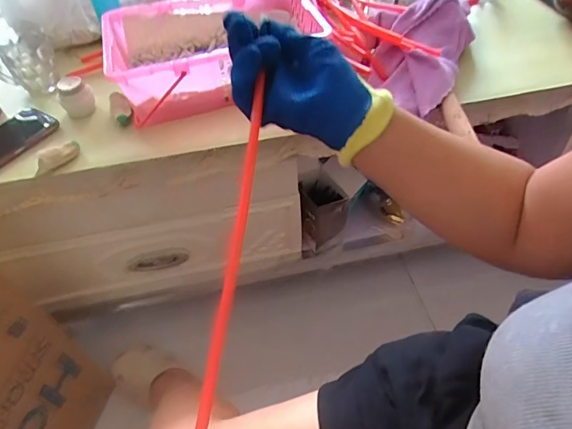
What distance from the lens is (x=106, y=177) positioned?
650mm

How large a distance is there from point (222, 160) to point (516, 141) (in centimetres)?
70.9

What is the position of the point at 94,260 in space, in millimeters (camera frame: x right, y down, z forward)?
(-350, 84, 799)

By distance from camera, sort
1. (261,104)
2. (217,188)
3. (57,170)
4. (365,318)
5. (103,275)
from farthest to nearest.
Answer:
(365,318) > (103,275) > (217,188) > (57,170) > (261,104)

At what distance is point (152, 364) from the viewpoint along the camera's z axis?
2.965ft

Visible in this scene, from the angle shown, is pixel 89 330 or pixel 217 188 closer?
pixel 217 188

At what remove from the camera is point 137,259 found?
0.823 metres

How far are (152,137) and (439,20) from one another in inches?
19.54

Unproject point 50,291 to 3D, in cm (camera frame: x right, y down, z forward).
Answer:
(-44.6, 14.5, 82.7)

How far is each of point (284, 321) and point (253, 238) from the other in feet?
1.030

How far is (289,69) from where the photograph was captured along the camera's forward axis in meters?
0.401

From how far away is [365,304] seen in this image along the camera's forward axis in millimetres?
1077

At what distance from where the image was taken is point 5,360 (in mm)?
610

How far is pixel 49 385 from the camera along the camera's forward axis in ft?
2.324

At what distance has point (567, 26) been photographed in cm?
79.9

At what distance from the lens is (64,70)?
81.2cm

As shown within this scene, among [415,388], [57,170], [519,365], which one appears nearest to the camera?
[519,365]

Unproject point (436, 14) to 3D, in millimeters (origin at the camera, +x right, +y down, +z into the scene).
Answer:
(244, -325, 711)

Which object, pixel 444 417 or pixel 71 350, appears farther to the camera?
pixel 71 350

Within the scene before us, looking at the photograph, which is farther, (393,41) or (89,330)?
(89,330)

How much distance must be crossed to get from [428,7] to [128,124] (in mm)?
513

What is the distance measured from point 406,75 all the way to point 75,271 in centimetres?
66.7

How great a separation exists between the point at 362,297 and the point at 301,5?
669mm
